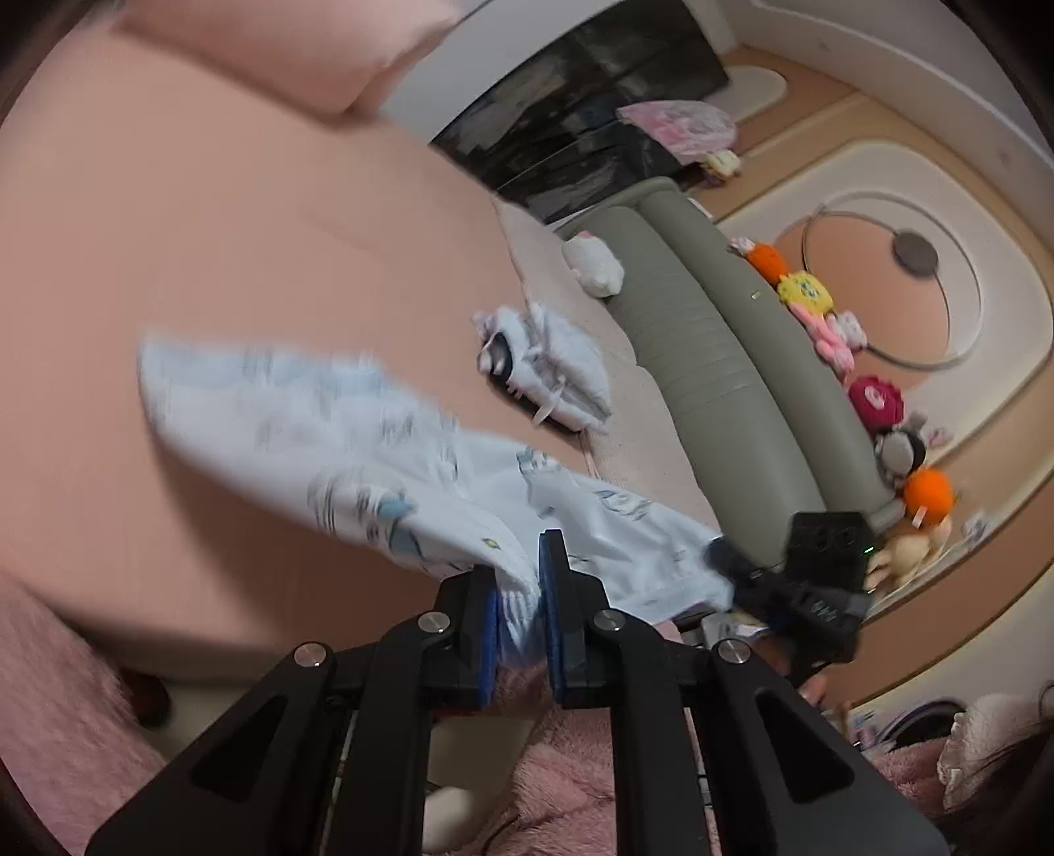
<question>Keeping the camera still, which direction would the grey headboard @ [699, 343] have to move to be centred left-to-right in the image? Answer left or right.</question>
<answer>Left.</answer>
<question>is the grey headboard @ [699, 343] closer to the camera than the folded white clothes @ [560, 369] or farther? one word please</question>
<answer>Farther.</answer>
